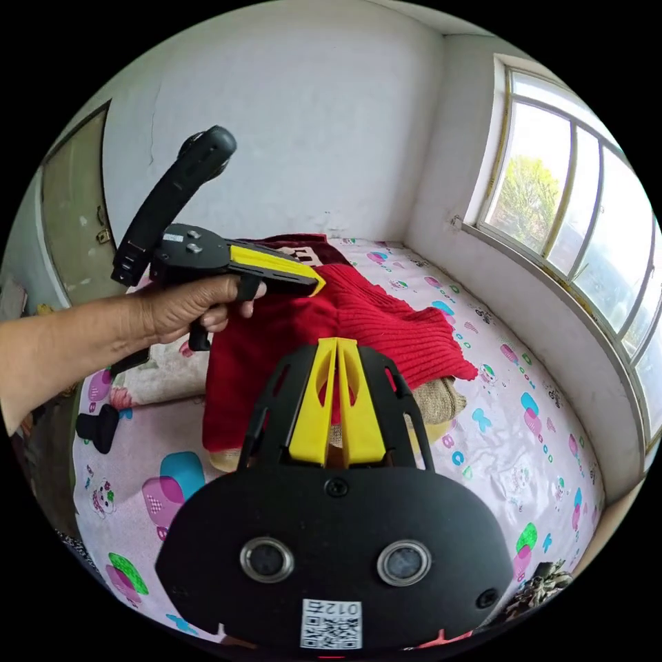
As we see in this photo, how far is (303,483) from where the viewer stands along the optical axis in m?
0.047

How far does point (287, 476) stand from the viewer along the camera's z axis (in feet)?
0.158
